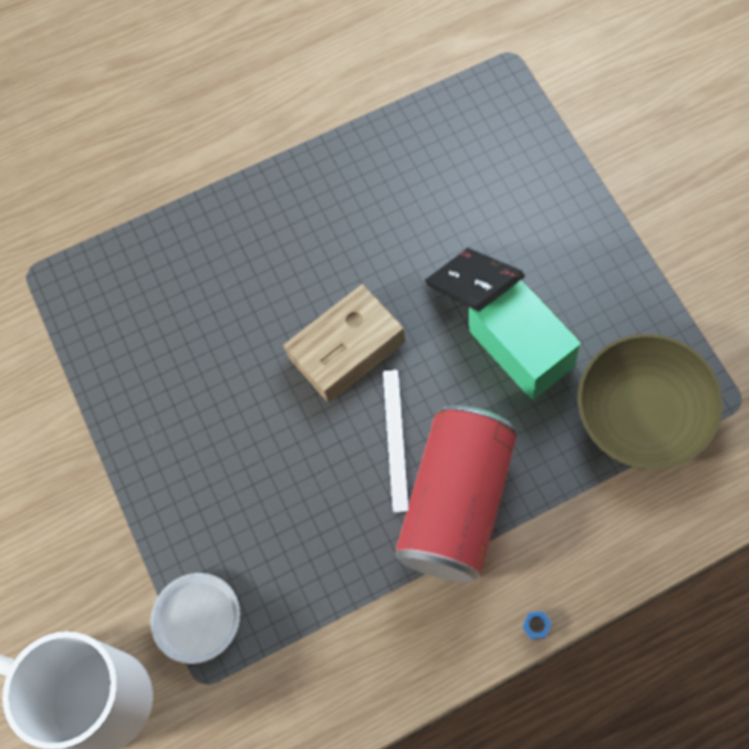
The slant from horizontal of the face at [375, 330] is 0°.
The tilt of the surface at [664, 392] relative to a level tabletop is 1°.
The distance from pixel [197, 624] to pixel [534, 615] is 10.1 inches.
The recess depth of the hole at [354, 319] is 0.2 inches.
